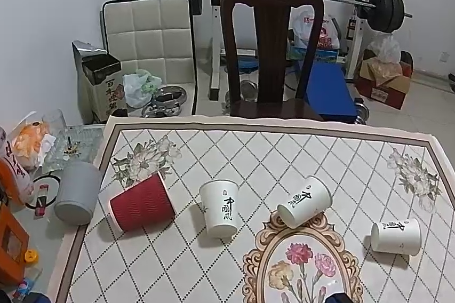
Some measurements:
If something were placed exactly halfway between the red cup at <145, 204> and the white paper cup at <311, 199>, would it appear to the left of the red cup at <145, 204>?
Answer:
No.
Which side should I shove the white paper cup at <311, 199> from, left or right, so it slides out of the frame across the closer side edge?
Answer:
Left.
